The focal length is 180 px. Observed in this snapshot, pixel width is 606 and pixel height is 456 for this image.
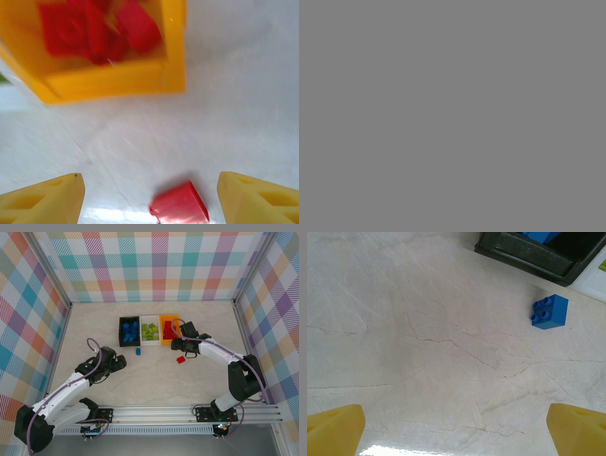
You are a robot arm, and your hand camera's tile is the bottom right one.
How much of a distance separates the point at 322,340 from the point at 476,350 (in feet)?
0.483

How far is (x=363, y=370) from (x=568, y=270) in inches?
9.20

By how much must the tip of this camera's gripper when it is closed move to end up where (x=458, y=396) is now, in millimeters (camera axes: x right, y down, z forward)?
(4, 19, 99)

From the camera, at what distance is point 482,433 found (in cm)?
19.6

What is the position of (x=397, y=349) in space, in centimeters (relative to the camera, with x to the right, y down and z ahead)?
(-5.4, 0.5, 17.8)

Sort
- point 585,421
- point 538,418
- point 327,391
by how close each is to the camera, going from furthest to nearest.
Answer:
1. point 538,418
2. point 327,391
3. point 585,421

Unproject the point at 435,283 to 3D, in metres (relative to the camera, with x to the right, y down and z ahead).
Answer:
(-0.020, -0.065, 0.194)

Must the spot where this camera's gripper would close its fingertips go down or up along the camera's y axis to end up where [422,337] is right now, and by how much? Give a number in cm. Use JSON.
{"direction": "up", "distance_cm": 4.3}

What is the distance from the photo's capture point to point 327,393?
15.8cm

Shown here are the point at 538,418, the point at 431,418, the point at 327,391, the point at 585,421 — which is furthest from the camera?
the point at 538,418

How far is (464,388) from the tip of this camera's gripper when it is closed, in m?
0.102

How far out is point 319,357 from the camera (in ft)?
0.520

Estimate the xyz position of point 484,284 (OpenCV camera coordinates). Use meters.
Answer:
(0.035, -0.069, 0.211)

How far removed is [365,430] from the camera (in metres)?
0.164

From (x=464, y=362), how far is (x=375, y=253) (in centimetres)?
14.2

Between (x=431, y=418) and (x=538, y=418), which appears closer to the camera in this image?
(x=431, y=418)

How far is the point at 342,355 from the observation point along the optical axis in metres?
0.164

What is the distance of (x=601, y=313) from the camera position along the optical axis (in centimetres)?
26.2

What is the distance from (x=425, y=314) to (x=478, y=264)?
0.087 metres

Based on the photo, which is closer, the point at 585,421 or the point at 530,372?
the point at 585,421

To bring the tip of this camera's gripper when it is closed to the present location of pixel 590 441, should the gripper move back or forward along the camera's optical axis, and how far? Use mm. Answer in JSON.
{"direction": "back", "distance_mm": 27}

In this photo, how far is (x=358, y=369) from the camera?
16.7 cm

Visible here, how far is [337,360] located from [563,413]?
0.570 ft

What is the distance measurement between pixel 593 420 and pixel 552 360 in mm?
175

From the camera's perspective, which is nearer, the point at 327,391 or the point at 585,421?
the point at 585,421

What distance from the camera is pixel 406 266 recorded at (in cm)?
18.7

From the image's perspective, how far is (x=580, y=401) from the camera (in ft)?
0.779
